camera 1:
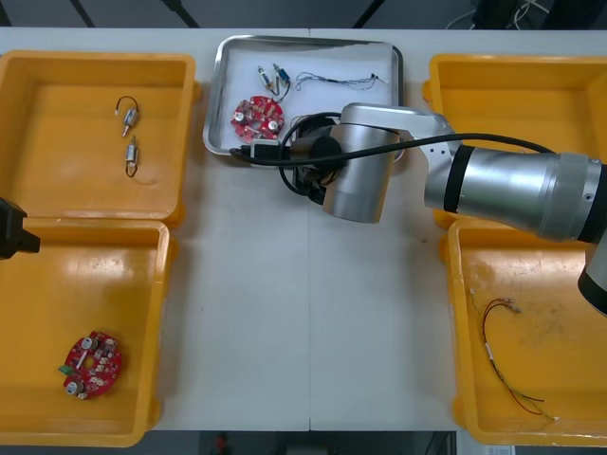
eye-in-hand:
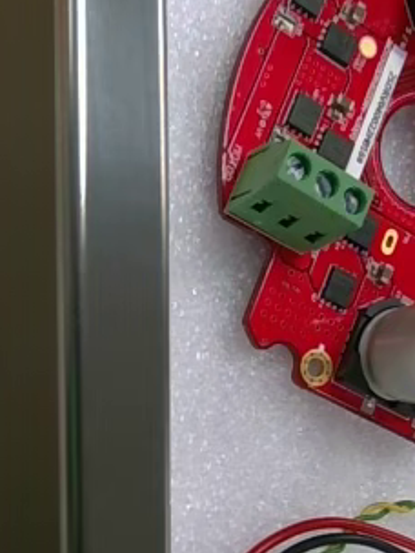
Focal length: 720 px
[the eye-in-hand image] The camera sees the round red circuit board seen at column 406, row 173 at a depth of 14.8 cm.
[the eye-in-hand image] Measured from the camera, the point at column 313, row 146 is 13.7 cm away.
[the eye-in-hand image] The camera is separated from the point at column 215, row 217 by 13.2 cm.
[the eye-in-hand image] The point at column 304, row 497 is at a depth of 13.8 cm.
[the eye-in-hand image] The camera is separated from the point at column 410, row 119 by 14.8 cm.
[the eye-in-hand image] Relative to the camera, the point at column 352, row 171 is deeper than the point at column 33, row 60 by 3.2 cm.
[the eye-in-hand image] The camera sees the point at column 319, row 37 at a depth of 14.0 cm.
